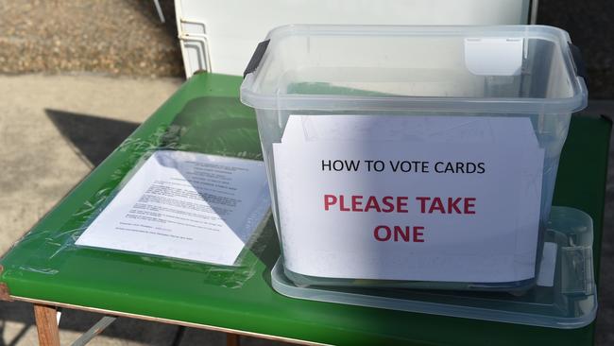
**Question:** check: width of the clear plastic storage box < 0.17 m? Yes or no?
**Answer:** no

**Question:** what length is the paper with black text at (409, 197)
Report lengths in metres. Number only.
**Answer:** 0.29

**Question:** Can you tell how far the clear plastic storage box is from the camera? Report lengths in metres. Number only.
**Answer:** 1.36

